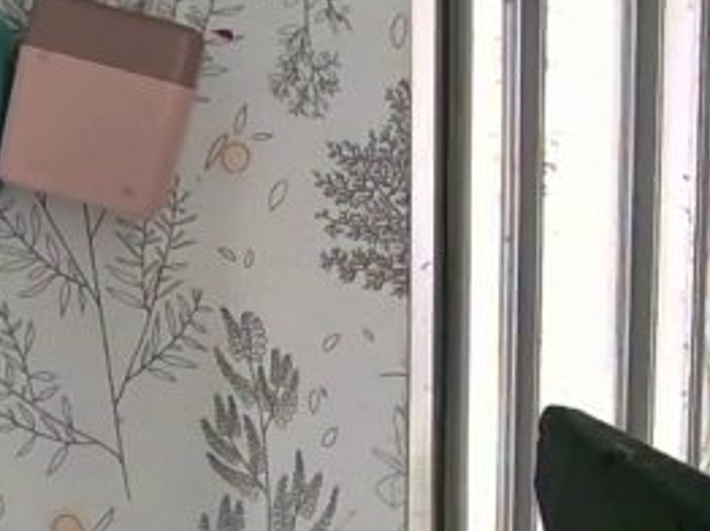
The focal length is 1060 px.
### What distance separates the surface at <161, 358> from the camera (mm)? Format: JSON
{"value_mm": 272}

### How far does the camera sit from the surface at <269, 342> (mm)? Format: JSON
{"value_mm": 275}

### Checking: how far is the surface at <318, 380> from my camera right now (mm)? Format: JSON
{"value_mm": 277}

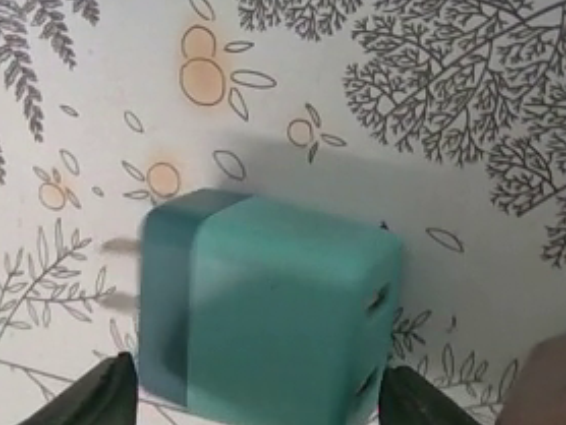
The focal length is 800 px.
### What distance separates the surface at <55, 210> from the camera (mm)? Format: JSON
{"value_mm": 196}

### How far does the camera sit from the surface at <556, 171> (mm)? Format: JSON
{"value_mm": 141}

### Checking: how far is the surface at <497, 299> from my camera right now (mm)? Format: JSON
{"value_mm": 151}

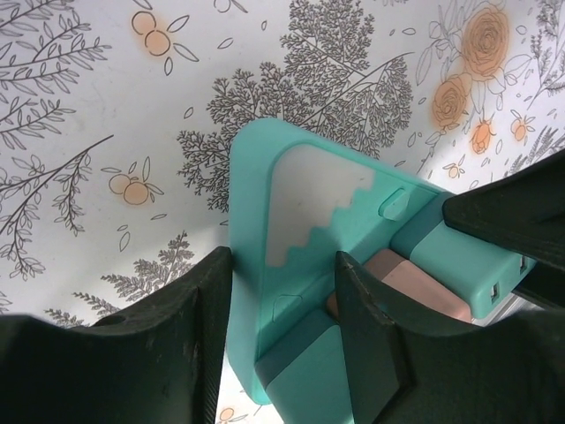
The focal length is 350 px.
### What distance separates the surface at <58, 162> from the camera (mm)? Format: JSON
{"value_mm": 133}

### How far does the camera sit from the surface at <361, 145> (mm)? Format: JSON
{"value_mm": 188}

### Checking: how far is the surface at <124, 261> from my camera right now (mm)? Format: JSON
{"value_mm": 154}

